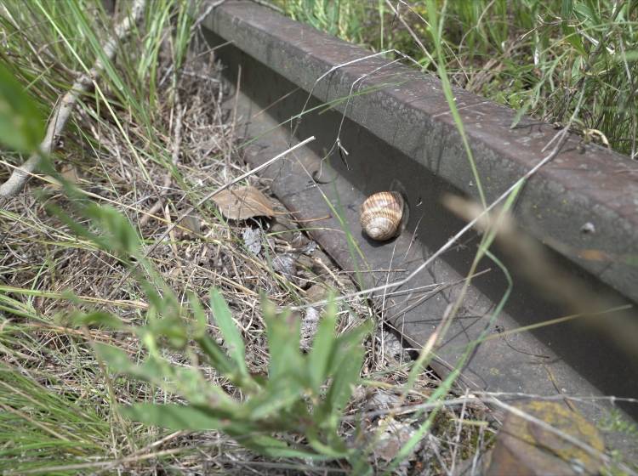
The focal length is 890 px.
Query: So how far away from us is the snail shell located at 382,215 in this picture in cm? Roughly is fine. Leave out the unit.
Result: 67
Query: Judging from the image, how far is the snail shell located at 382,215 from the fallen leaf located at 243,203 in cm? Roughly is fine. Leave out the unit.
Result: 14
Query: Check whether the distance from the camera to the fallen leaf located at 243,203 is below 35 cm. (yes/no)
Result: no
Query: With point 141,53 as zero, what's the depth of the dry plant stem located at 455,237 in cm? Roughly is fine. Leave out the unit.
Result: -36
